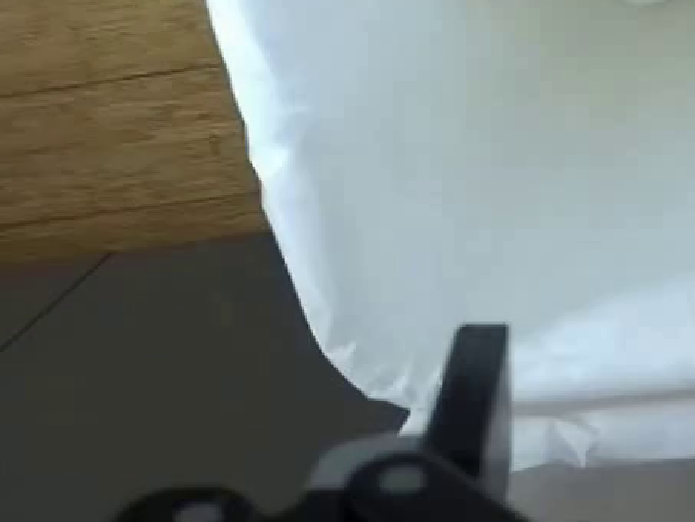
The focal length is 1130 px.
Q: From this vantage point, how far off is the point at [14, 37]?
A: 46.5 inches
Q: What is the depth value of the point at [468, 472]?
A: 5.0 inches
Q: What distance separates the point at [255, 323] from the camera?
A: 35.7 inches
Q: Of the point at [358, 407] and the point at [307, 105], is the latter farther from the camera?
A: No
Q: I want to know how far the point at [365, 65] is from the camera.
A: 16.1 inches
